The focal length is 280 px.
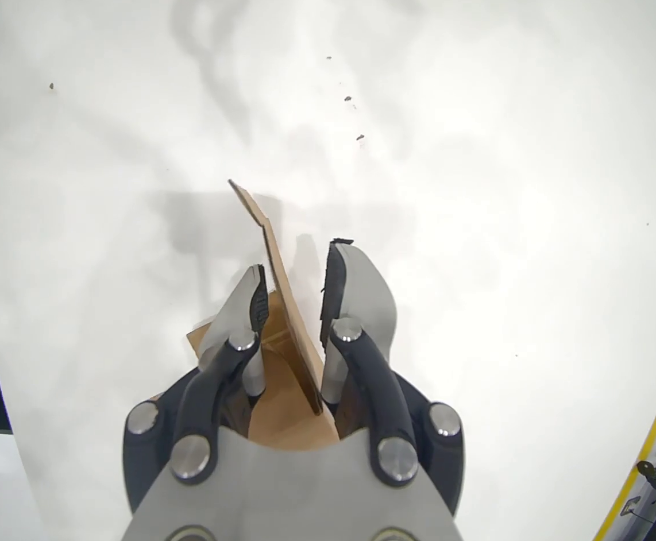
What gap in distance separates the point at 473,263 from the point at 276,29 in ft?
0.632

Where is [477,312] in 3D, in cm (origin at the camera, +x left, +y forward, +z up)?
(-10.7, 20.6, -3.1)

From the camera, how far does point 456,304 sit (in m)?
0.202

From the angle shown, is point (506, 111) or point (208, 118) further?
point (506, 111)

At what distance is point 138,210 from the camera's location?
15.7 cm

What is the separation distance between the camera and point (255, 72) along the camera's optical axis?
0.150 m

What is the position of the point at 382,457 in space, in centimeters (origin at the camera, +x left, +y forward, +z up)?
(-1.1, 5.6, -3.8)

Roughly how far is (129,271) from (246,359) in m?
0.134

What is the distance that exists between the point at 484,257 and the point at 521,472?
0.705 feet

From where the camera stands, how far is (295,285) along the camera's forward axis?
0.182 m

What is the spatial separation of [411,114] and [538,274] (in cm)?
14.8

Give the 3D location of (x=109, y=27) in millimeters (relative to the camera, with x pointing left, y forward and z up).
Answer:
(124, 132, 139)

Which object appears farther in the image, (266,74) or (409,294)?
(409,294)

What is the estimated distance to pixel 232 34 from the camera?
144mm

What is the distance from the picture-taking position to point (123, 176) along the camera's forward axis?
0.151 meters

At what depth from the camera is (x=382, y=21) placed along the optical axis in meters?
0.155

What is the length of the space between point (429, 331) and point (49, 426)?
292 mm

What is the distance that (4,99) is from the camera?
13.0cm

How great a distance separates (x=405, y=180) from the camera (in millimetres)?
177

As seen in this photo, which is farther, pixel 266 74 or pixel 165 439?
pixel 266 74

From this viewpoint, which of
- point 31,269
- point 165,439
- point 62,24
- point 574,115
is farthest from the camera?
point 574,115

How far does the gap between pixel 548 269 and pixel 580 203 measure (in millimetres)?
52

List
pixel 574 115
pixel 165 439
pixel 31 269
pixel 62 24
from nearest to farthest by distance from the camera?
pixel 165 439 < pixel 62 24 < pixel 31 269 < pixel 574 115
